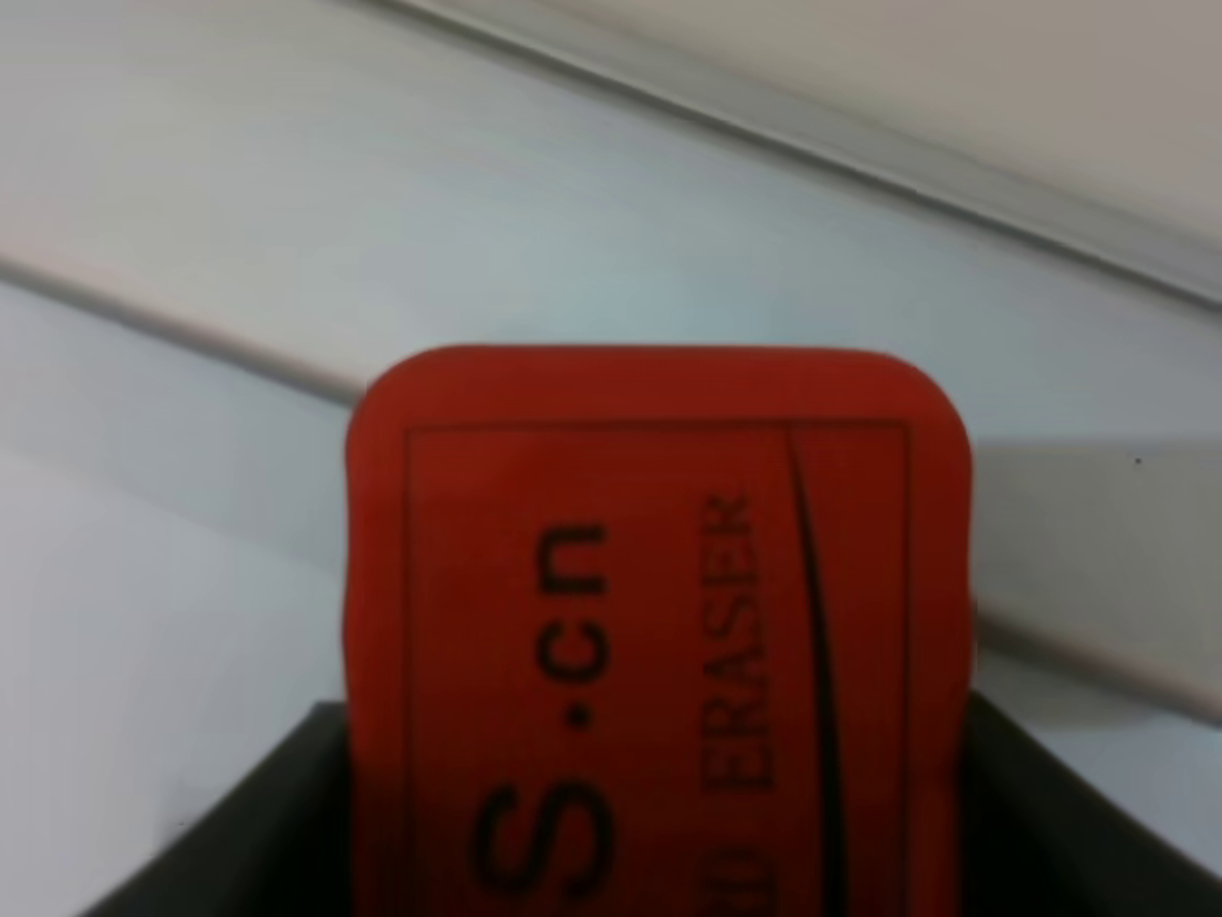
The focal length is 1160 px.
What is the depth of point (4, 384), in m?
0.151
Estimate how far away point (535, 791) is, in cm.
11.0
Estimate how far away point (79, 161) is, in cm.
15.1
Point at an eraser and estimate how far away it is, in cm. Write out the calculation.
Pixel: (659, 633)
Opposite edges: (346, 631), (970, 631)
Apparent size = 970 - 346 = 624 px
Actual size ≈ 6.0 cm
Depth = focal length * actual size / apparent size = 1160 * 6.0 / 624 = 11.2 cm
